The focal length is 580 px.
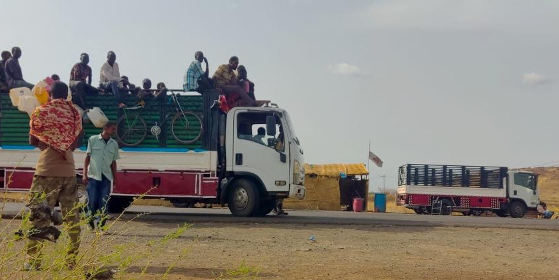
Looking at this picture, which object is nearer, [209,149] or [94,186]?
[94,186]

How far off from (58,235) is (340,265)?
2949mm

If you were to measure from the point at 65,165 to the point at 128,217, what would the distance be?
725 cm

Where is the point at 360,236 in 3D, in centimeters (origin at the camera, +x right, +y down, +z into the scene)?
(131, 155, 933)

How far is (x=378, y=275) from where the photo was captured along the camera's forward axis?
5766mm

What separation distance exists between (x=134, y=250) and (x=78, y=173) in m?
6.28

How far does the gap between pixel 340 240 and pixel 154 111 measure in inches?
224

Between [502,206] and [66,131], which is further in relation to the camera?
[502,206]

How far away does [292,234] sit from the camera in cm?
936

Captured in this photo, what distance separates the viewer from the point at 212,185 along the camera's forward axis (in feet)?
40.3

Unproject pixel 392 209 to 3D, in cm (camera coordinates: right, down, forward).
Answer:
(655, 403, 3342)

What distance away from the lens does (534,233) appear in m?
10.9

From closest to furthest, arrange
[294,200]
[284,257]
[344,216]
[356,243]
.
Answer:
[284,257], [356,243], [344,216], [294,200]

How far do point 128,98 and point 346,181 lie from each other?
55.2 feet

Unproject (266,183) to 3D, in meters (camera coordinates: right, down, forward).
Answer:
(-0.28, 0.93, 12.29)

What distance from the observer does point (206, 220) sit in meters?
11.5

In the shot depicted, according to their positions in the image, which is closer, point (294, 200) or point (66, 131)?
point (66, 131)

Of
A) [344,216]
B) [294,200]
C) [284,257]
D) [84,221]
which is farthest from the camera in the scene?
[294,200]

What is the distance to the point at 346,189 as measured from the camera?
27744 mm

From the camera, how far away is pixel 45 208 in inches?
198

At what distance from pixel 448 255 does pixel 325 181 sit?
18.7m

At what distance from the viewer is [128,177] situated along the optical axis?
12388mm

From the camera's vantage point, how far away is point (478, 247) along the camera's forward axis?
27.5 ft
